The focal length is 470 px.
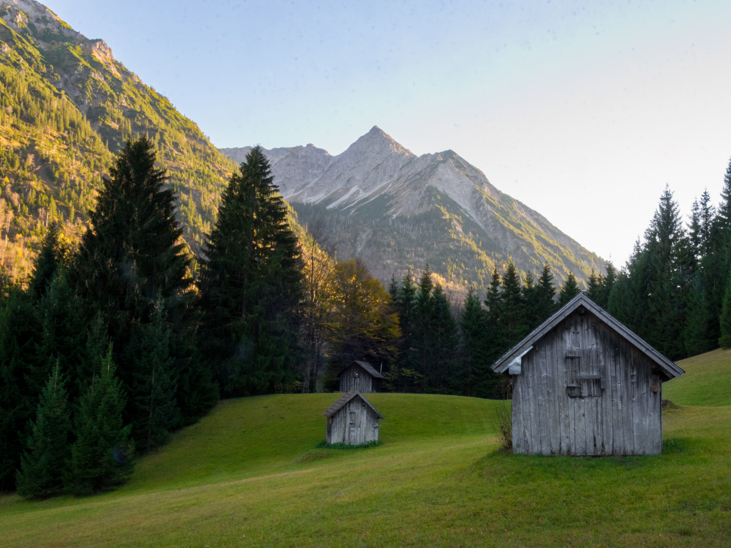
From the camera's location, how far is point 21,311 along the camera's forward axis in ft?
107

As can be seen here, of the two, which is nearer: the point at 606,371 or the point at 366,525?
the point at 366,525

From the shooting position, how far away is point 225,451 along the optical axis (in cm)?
3223

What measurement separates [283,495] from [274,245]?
33.1 meters

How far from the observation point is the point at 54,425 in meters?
28.1

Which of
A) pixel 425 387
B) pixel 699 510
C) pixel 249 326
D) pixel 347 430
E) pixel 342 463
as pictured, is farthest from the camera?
pixel 425 387

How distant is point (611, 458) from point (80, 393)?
3126cm

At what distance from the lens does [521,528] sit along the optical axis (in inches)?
433

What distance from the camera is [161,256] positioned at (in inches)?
1473

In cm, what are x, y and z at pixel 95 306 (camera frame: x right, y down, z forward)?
(-1947, 234, 3447)

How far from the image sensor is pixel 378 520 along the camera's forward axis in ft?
41.7

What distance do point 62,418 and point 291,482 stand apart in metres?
16.9

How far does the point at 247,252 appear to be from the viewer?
45.4 meters

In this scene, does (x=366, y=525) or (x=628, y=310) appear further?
(x=628, y=310)

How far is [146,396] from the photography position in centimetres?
3373

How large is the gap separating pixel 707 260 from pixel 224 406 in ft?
201

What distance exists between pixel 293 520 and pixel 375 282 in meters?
45.8

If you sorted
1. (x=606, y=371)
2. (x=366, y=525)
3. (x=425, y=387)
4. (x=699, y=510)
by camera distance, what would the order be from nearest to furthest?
1. (x=699, y=510)
2. (x=366, y=525)
3. (x=606, y=371)
4. (x=425, y=387)

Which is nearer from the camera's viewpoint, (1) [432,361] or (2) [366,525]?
(2) [366,525]

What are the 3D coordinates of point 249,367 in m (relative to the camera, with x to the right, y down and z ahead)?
(-10.56, 8.57, 43.22)

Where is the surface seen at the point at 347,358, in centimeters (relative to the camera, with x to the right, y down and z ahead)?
(-213, 1050, 5802)

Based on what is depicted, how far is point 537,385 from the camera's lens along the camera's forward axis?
16.7m

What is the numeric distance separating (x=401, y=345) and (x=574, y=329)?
47645mm
